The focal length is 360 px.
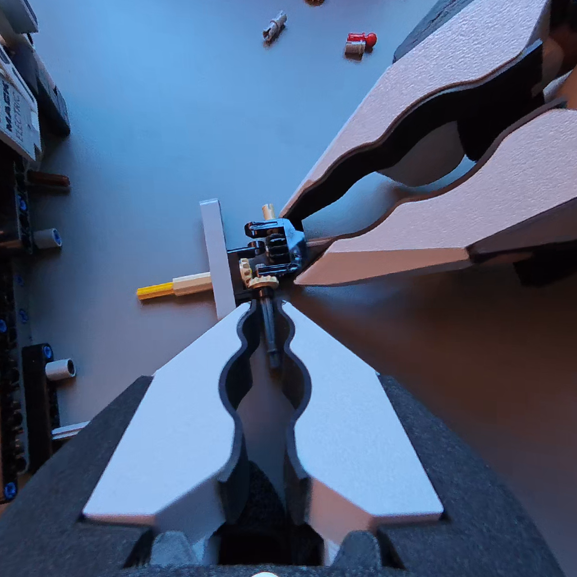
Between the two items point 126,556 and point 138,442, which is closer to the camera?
point 126,556

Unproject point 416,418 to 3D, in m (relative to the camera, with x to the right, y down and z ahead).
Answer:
(0.029, 0.031, 0.081)

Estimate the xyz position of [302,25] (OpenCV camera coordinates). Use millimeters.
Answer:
(6, -132, 216)

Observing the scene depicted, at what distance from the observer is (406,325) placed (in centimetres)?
15.9

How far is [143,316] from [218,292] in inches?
1.30

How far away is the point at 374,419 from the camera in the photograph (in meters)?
0.08

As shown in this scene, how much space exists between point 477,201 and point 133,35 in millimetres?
188

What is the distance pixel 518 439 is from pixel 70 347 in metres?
0.19

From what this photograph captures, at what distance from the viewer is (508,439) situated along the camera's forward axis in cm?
14.5

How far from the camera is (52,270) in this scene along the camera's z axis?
15.1 cm

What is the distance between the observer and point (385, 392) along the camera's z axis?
0.09 m

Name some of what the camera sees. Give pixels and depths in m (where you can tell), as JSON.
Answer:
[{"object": "black gear housing", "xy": [275, 246], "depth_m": 0.153}, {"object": "grey beam", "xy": [214, 258], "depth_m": 0.153}, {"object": "tan sleeve", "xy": [193, 283], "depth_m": 0.149}, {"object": "dark axle", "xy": [271, 333]}]

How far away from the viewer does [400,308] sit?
0.16m

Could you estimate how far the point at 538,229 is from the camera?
0.335 feet

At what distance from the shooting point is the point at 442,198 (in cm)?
11.7

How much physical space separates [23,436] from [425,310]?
166 millimetres
